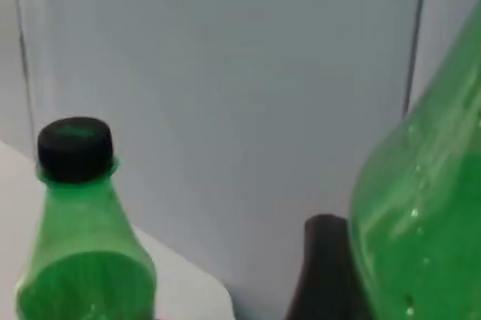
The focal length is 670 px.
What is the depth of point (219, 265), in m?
0.538
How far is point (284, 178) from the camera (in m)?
0.463
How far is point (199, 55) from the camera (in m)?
0.484
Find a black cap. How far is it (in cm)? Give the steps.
Position in the image: (75, 147)
Endpoints: (37, 150), (112, 150)
Span in pixels = 112 − 37 = 75 px
Physical span ≈ 2.9 cm
Depth = focal length × physical span ÷ span in pixels = 670 × 2.9 ÷ 75 = 25.9 cm
